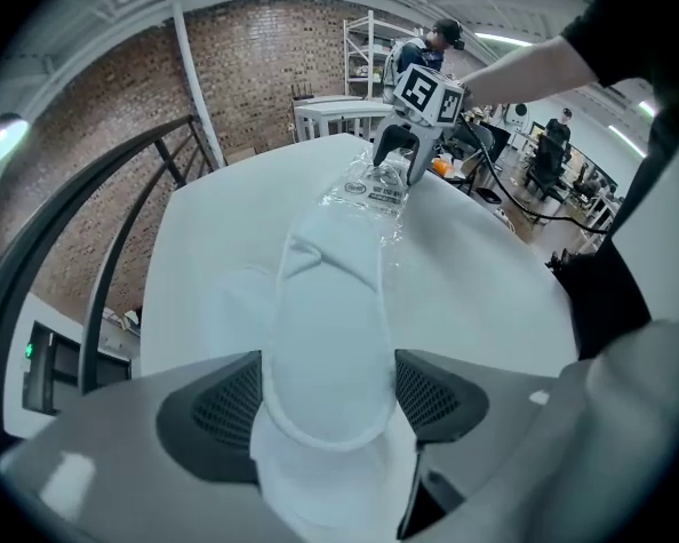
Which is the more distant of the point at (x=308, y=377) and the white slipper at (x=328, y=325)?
The white slipper at (x=328, y=325).
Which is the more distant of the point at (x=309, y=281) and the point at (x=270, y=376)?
The point at (x=309, y=281).
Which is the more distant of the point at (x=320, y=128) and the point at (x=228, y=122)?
The point at (x=228, y=122).
